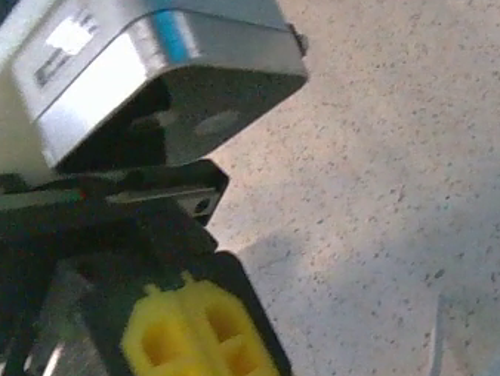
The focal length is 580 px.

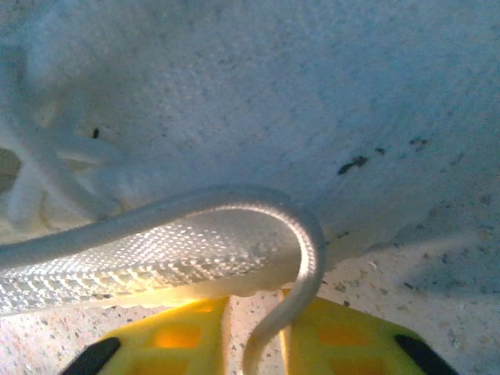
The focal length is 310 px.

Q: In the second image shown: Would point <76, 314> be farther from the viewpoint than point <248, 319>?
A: Yes.
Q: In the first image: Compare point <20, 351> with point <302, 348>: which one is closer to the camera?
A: Point <20, 351>.
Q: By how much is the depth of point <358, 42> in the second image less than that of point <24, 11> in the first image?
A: 40 millimeters.
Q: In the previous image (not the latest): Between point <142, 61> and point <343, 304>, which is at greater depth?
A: Point <343, 304>.
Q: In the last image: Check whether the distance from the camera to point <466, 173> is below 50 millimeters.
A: No.
